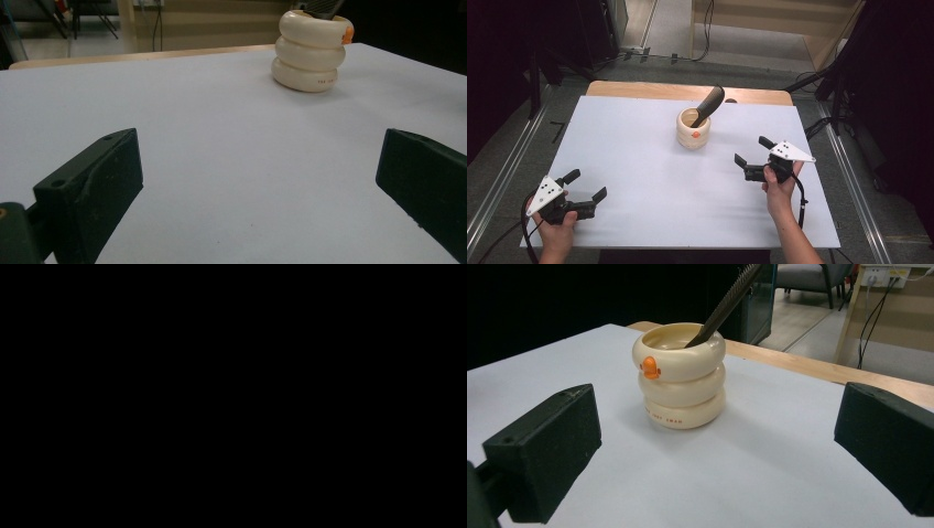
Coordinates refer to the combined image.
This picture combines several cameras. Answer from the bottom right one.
Estimate how far from the lens the cup at <681, 374> is. Report lengths in m.
Answer: About 0.233 meters.
How far off is the point at <855, 290> from whoever took this picture (m)?
Answer: About 1.220 meters.
Camera distance of the point at <889, 473> (m)?
Answer: About 0.071 meters.
